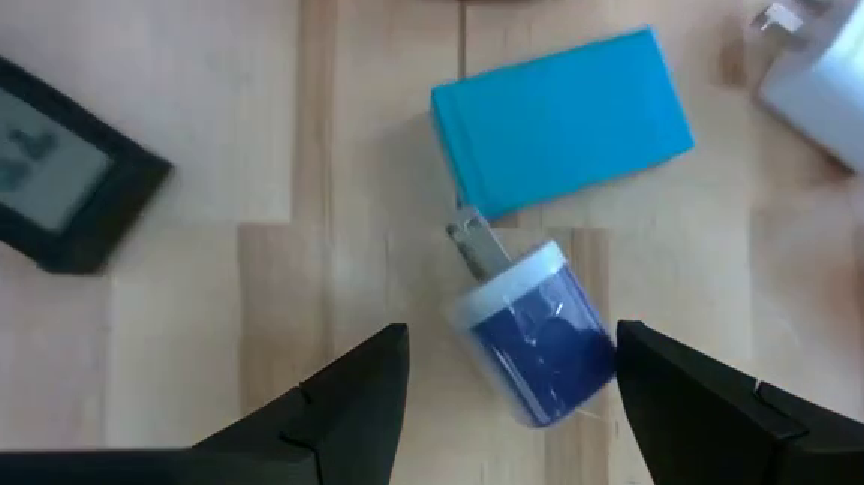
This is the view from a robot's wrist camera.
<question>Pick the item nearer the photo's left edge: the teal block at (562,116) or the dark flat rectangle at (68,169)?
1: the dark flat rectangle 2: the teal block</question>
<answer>1</answer>
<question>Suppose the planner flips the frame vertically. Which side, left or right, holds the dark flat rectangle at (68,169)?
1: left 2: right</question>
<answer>1</answer>
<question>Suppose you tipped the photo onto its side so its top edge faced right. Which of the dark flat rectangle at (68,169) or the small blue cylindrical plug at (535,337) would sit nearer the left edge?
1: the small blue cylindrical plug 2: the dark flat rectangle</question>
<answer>1</answer>
